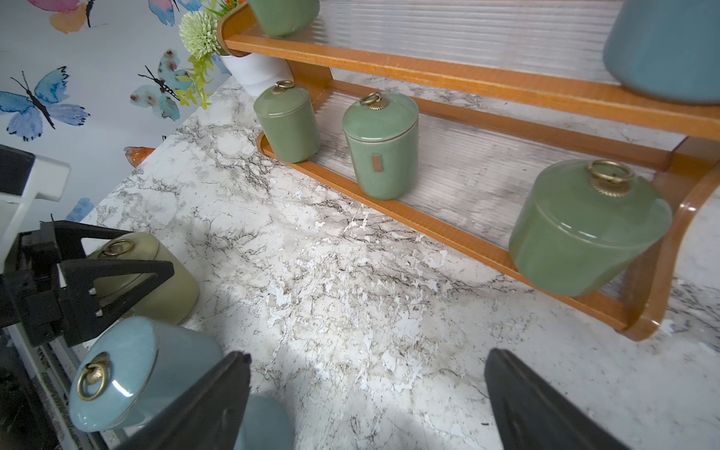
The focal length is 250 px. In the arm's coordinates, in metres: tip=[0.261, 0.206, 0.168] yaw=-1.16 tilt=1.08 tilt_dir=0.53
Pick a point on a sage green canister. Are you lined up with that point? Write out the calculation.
Sage green canister: pixel (596, 214)
Going straight down, the gripper lands at: (407, 392)
Error right in the image ≈ 0.135 m
Error up in the image ≈ 0.085 m
Image right, in the arm's axes = (cos(yaw), sin(yaw)) = (cos(-1.16), sin(-1.16)) = (0.399, -0.917)
Image up, in the arm's axes = (-sin(yaw), cos(yaw)) = (0.917, 0.399)
Move = error right × image right + error up × image up = 0.135 × (0.399, -0.917) + 0.085 × (0.917, 0.399) = (0.132, -0.090) m
Goal = tip + move = (0.261, 0.206) + (0.132, -0.090) = (0.393, 0.116) m
Length of the move = √(0.132² + (-0.090)²) = 0.160 m
Lined up (within 0.02 m)? 0.160 ≥ 0.02, so no
